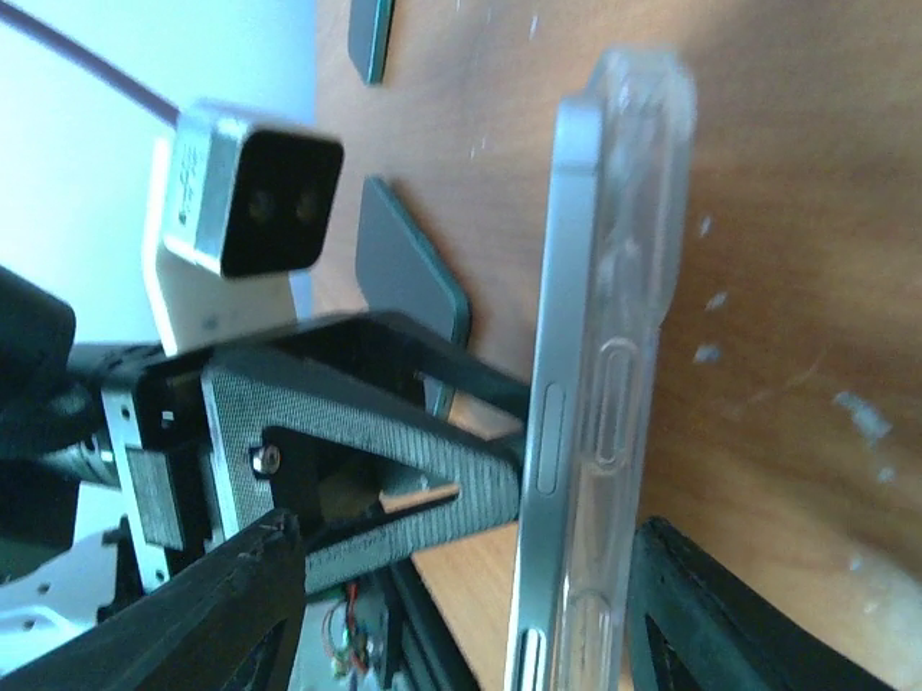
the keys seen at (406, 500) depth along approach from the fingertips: Not visible
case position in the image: (634, 287)
